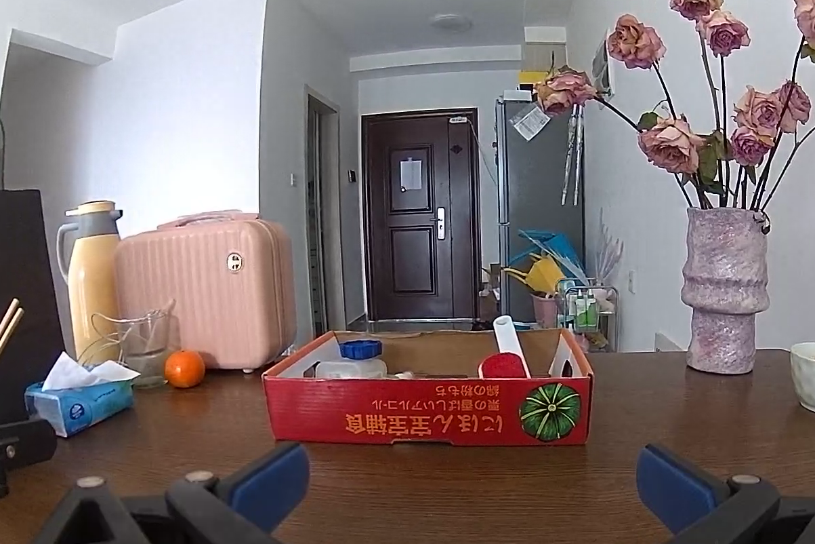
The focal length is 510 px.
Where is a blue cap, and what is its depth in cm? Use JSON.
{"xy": [358, 351], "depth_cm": 61.8}
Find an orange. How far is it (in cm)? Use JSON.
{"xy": [185, 369], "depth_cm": 65.6}
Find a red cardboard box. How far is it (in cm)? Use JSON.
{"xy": [444, 402], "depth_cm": 47.7}
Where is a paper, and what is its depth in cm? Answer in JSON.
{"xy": [68, 375], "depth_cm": 46.7}
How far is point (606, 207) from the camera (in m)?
2.54
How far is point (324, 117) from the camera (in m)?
4.10
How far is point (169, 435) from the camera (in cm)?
49.8
